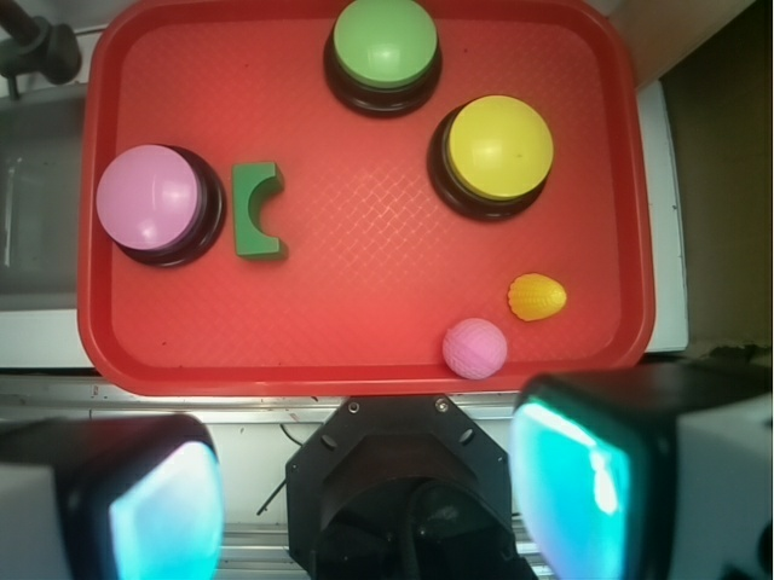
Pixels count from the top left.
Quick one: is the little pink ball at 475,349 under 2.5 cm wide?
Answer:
No.
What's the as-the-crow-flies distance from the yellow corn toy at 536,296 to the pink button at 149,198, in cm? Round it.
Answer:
I get 26 cm.
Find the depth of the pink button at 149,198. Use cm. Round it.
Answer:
Its depth is about 25 cm.
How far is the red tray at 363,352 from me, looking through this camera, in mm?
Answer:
The camera is 283 mm from the red tray at 363,352.
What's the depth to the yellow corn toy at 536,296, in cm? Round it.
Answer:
I'd estimate 25 cm.
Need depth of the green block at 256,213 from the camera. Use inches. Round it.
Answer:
It's about 11 in away.
